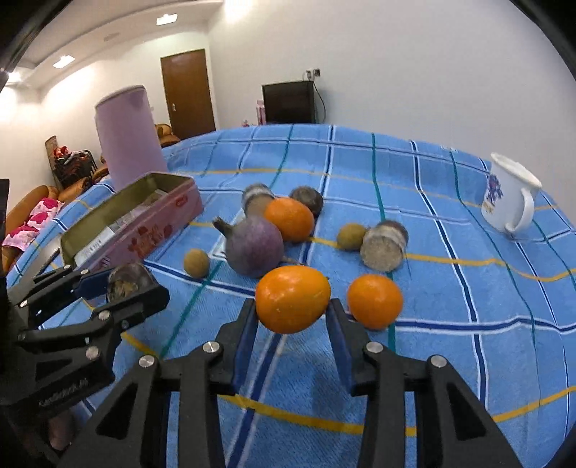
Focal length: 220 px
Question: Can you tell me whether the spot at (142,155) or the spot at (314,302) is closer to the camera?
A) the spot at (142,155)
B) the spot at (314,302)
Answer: B

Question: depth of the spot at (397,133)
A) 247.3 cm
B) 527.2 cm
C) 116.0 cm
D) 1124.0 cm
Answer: C

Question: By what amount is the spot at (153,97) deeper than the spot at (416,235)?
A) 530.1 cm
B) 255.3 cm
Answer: B

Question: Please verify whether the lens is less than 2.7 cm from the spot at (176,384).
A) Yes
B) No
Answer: B

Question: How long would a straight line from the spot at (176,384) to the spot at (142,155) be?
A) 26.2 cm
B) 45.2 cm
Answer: B

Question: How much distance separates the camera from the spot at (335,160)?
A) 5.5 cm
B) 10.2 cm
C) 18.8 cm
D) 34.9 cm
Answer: D

